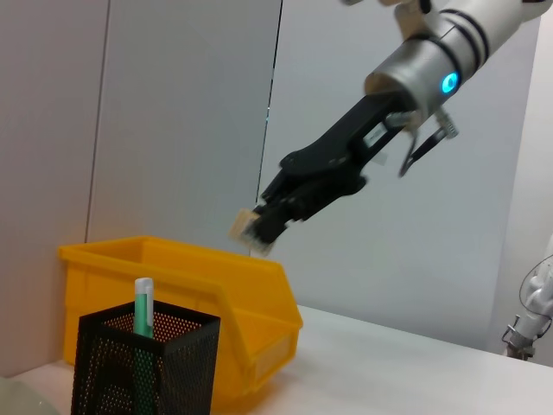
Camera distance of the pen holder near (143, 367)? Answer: 334 mm.
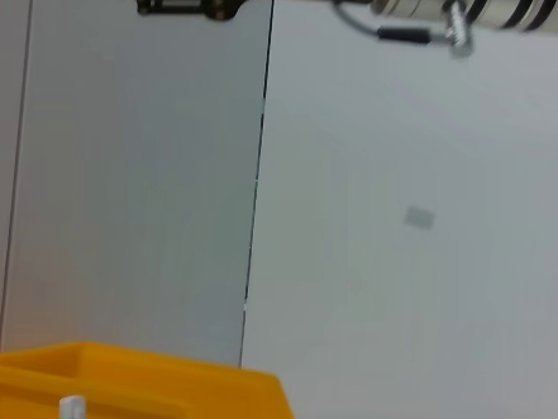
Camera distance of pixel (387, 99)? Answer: 877 mm.
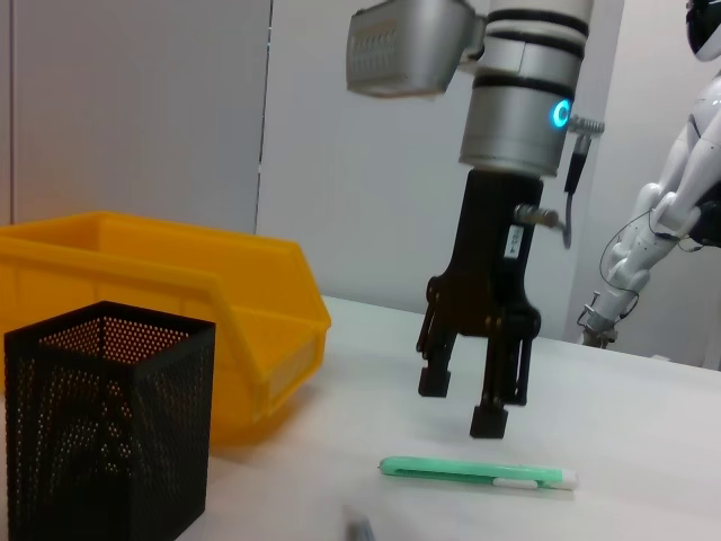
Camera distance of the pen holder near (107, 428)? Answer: 308 mm.
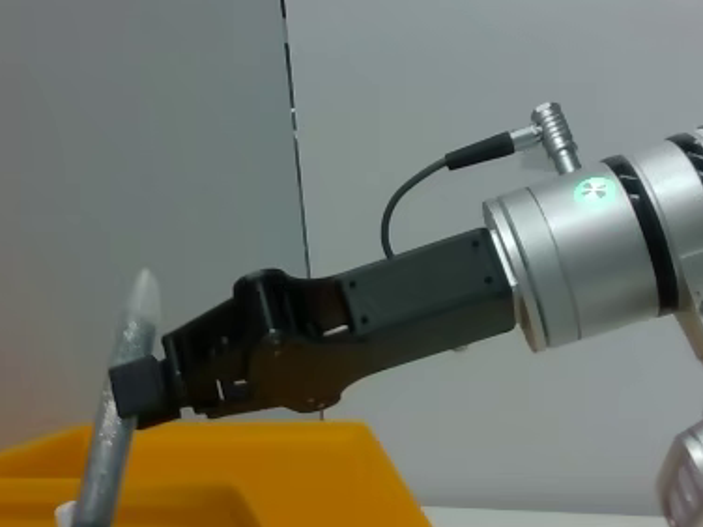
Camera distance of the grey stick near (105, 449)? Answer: 416 mm.
